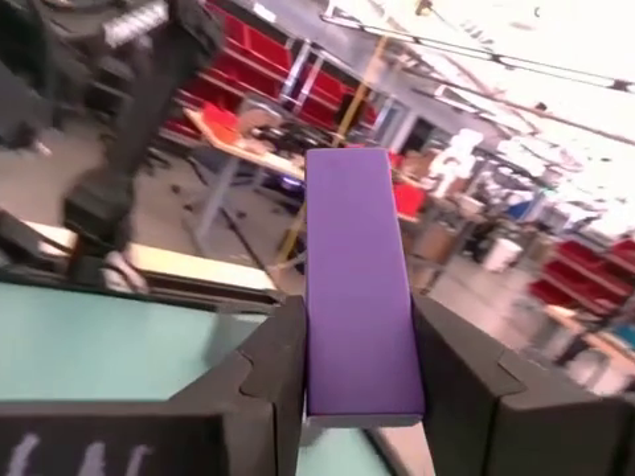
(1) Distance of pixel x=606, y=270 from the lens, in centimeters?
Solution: Estimated at 452.0 centimeters.
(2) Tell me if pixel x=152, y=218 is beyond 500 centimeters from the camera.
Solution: nope
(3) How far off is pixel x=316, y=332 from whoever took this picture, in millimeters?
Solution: Roughly 95 millimeters.
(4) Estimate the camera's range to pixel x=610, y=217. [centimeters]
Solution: About 456.1 centimeters.
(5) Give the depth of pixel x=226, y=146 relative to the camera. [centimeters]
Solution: I'd say 230.6 centimeters.
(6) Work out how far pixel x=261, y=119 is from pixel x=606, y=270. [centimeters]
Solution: That's roughly 404.6 centimeters.
